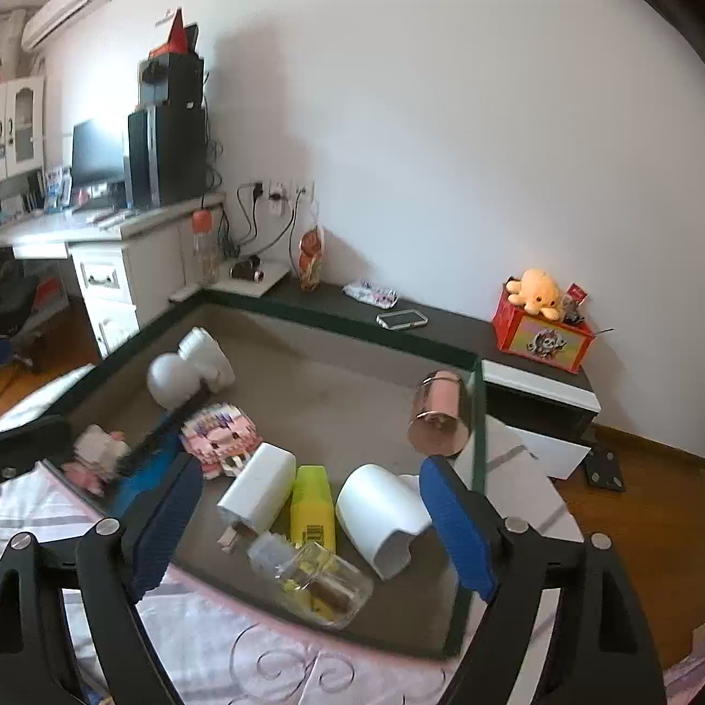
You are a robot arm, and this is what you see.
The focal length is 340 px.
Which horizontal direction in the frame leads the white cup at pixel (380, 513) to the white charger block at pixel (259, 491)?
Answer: left
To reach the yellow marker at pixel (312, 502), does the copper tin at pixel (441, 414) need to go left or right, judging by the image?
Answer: left
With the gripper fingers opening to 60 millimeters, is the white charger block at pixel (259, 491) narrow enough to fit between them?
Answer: yes
